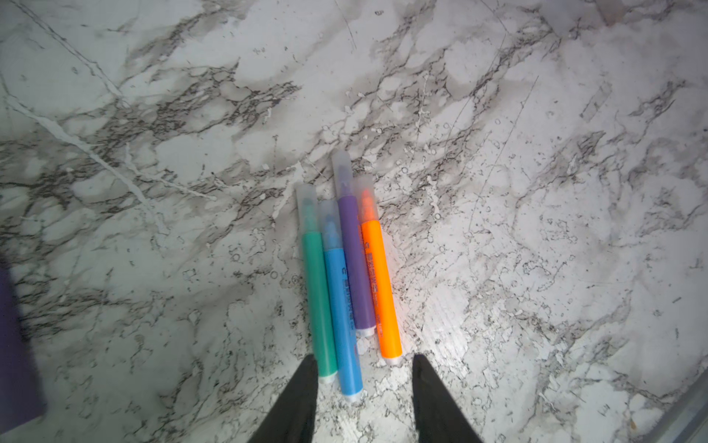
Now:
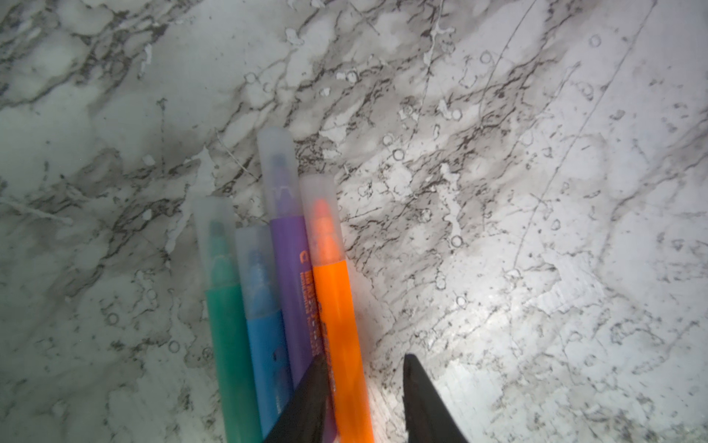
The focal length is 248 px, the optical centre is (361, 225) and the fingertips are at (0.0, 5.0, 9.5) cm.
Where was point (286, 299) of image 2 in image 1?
[348, 240]
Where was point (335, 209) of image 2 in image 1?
[373, 195]
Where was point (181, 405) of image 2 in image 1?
[276, 312]
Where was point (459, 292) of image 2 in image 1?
[440, 244]
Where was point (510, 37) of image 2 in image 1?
[457, 117]
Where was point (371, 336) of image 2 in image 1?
[392, 268]
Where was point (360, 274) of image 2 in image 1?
[385, 233]
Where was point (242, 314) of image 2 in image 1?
[322, 248]
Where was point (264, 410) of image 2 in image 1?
[336, 304]
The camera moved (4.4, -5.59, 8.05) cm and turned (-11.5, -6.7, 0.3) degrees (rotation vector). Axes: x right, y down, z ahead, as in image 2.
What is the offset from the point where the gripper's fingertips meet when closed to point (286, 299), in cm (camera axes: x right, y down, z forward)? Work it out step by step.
Match in image 1: (348, 240)
Lens distortion: small
Without the rotation = (348, 240) rotated by (11.5, 6.7, -0.3) degrees = (377, 190)
Shift in y = 190 - 299 = -109 px
Pixels from centre = 190 - 225 = -35 px
Depth = (focal length * move down - pixels from centre * move ahead) / shift = (248 * (-5.59) - (-35) * 8.05) / (-109) = (-1386.32 - (-281.75)) / (-109) = -1104.57 / (-109) = 10.1 cm
Right of the camera ~ -3.1 cm
Down from the camera ~ 2.8 cm
Offset = (right, down, depth) - fingertips = (-3.1, 2.8, 10.1) - (0.0, 5.0, 9.5) = (-3.1, -2.2, 0.6) cm
Would the fingertips close on that exact spot? no
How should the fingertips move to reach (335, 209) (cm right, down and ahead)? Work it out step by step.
Match in image 1: (373, 195)
Lens distortion: small
Without the rotation = (373, 195) rotated by (11.5, 6.7, -0.3) degrees = (403, 142)
Shift in x = 403 - 335 = 68 px
Pixels from centre = 403 - 361 = 42 px
Depth = (focal length * move right - pixels from centre * move ahead) / shift = (248 * 4.4 - 42 * 8.05) / 68 = (1091.2 - 338.1) / 68 = 753.1 / 68 = 11.1 cm
Right of the camera = (x - centre x) * depth / focal length = (335 - 361) * 11.1 / 248 = -1.2 cm
Down from the camera = (y - centre y) * depth / focal length = (209 - 225) * 11.1 / 248 = -0.7 cm
Offset = (right, down, depth) - fingertips = (-1.2, -0.7, 11.1) - (0.0, 5.0, 9.5) = (-1.2, -5.7, 1.6) cm
Would the fingertips close on that exact spot? no
